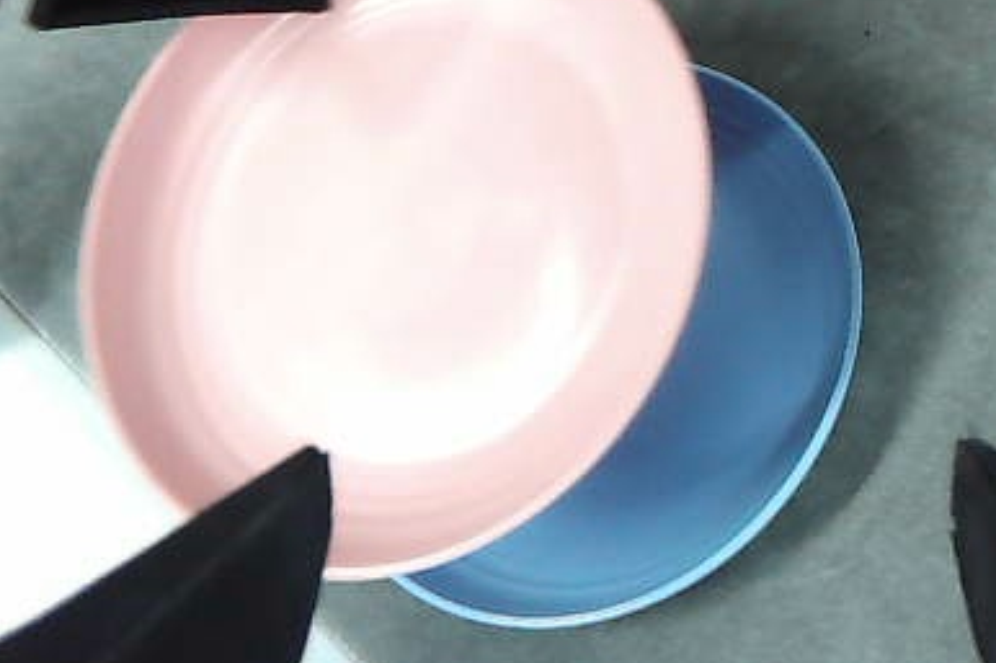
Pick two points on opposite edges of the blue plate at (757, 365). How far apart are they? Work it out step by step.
Actual size ≈ 17.0 cm
Edges: (542, 628), (822, 155)
Size in pixels = sqrt((822 - 542)^2 + (628 - 155)^2) = 550 px
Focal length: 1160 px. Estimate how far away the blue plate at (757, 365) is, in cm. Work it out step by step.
Distance from the camera = focal length * actual size / size in pixels = 1160 * 17.0 / 550 = 35.9 cm
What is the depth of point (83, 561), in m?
0.447
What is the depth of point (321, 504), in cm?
12.1
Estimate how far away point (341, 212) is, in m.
0.367
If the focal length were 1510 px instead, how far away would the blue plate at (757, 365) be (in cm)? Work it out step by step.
Distance from the camera = focal length * actual size / size in pixels = 1510 * 17.0 / 550 = 46.7 cm
